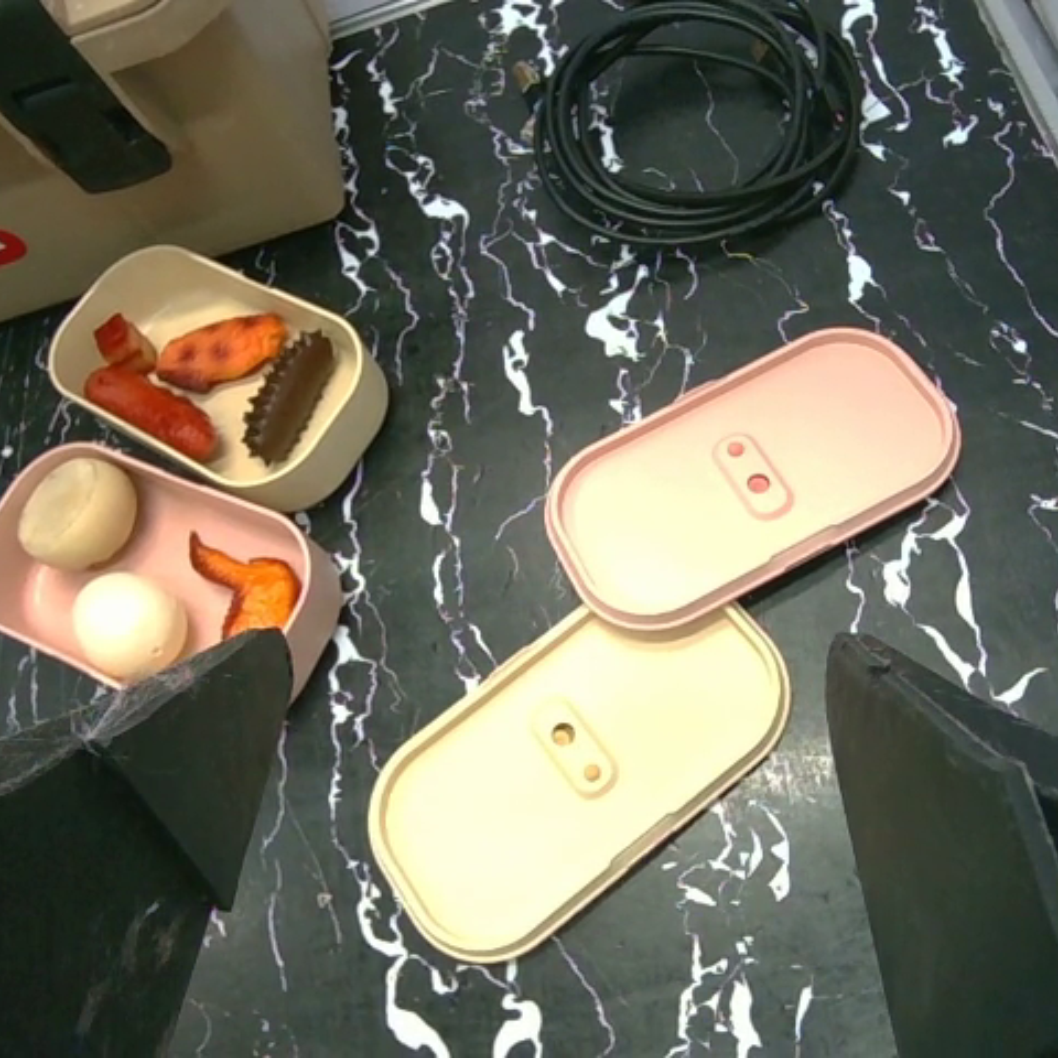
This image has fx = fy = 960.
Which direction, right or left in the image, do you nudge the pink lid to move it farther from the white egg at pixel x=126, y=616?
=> right
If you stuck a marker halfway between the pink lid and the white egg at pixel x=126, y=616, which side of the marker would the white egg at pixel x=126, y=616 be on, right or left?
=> left
